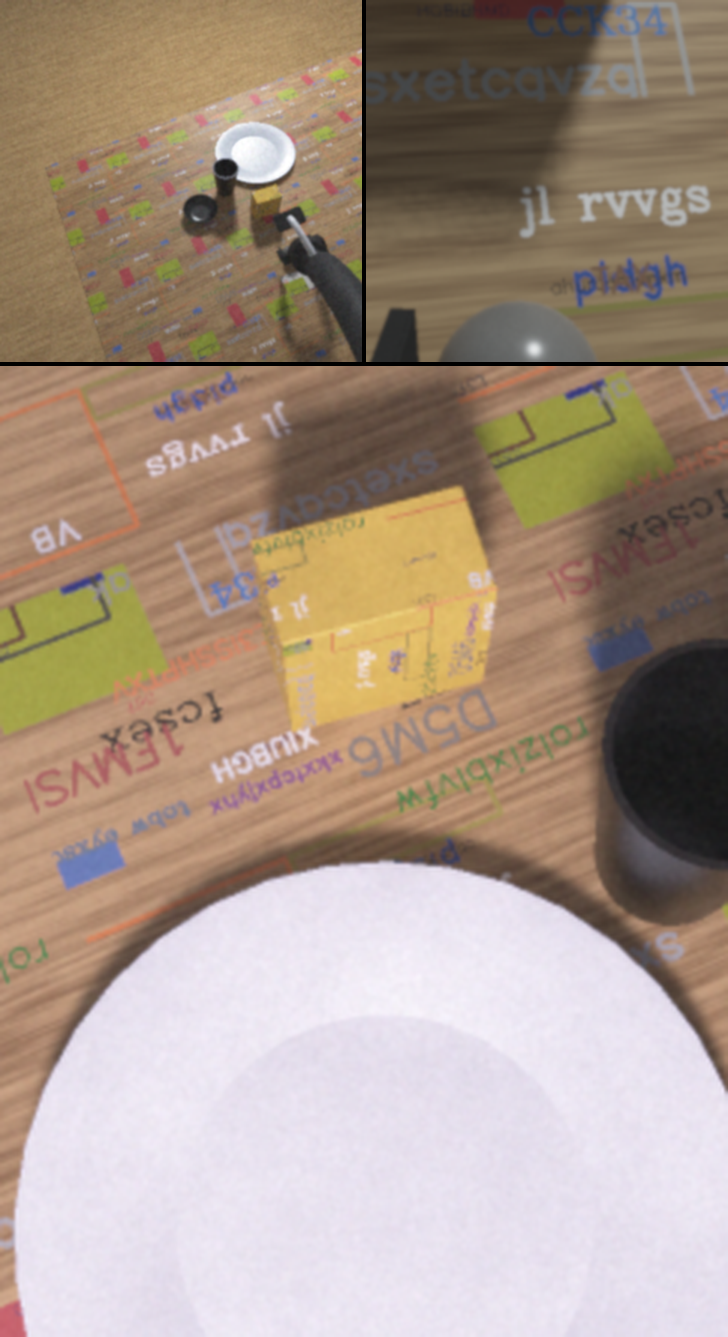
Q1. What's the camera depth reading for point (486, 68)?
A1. 21.0 cm

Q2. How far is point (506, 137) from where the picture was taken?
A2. 20.6 cm

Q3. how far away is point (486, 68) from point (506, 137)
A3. 2.3 cm

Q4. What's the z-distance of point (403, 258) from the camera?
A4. 19.2 cm

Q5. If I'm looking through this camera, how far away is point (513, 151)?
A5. 20.6 cm

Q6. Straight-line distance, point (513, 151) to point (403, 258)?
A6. 4.4 cm

